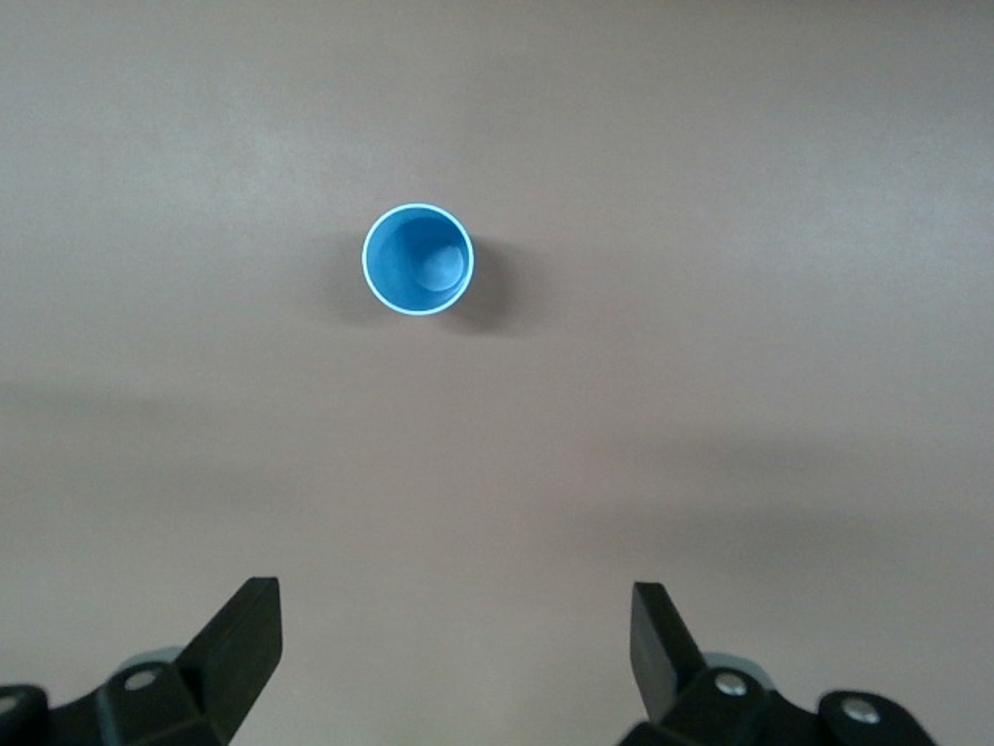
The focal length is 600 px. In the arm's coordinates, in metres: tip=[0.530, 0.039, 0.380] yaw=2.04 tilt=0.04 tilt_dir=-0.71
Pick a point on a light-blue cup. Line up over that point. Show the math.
Light-blue cup: at (420, 249)
Going straight down, the gripper lands at: (500, 385)
Error right in the image ≈ -0.068 m
Error up in the image ≈ 0.122 m
Image right, in the arm's axes = (cos(yaw), sin(yaw)) = (cos(2.04), sin(2.04)) = (-0.452, 0.892)
Image up, in the arm's axes = (-sin(yaw), cos(yaw)) = (-0.892, -0.452)
Move = error right · image right + error up · image up = -0.068 · (-0.452, 0.892) + 0.122 · (-0.892, -0.452) = (-0.078, -0.116) m
New position = tip + move = (0.530, 0.039) + (-0.078, -0.116) = (0.452, -0.077) m
Length of the move = √((-0.078)² + (-0.116)²) = 0.140 m
Lined up already (within 0.02 m)? 0.140 ≥ 0.02, so no
